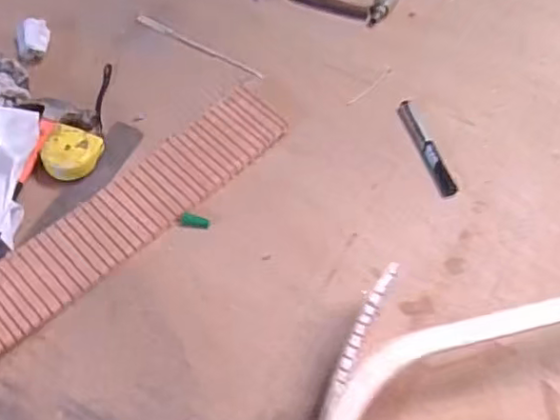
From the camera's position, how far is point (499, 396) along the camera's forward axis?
2.140 feet

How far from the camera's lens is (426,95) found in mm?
823

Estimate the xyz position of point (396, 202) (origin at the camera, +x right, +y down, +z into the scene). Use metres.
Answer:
(0.140, -0.009, 0.756)

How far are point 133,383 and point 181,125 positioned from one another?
33.2 centimetres

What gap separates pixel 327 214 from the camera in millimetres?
739

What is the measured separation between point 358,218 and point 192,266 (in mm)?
206

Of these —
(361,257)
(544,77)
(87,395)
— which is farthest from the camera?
(544,77)

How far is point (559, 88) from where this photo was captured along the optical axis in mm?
818

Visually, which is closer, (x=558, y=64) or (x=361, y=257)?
(x=361, y=257)

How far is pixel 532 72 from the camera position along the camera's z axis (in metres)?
0.830

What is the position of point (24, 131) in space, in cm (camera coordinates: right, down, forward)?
(-30.7, -9.4, 70.9)

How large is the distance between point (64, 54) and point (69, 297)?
0.388 m

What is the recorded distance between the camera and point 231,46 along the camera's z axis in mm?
840

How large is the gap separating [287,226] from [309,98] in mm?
188

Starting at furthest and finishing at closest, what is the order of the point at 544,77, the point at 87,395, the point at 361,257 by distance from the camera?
1. the point at 544,77
2. the point at 361,257
3. the point at 87,395

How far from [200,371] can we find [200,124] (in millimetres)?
317

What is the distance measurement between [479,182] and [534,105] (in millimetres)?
132

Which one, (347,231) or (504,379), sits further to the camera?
(347,231)

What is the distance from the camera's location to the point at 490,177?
2.504 feet

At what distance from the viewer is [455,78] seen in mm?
835

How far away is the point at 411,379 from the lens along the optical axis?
0.633 m

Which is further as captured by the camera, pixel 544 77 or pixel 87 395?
pixel 544 77

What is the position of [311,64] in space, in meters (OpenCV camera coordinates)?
(0.042, -0.197, 0.834)
